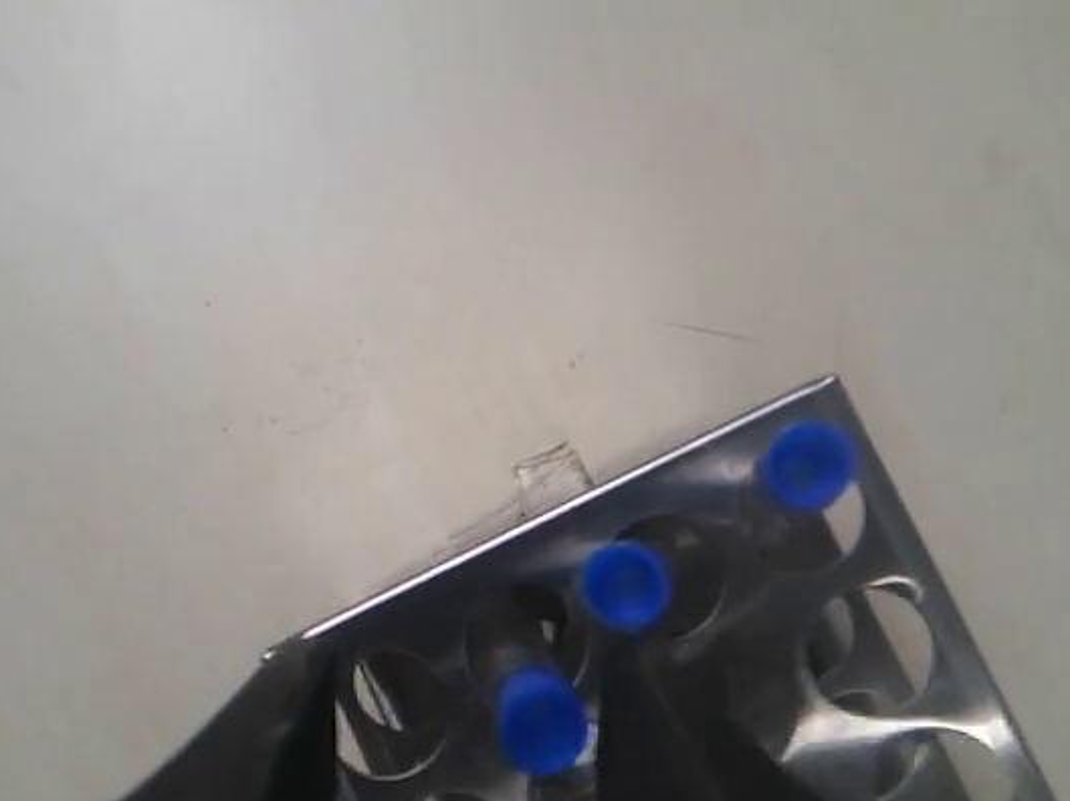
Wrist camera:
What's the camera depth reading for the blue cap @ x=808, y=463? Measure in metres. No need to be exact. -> 0.14 m
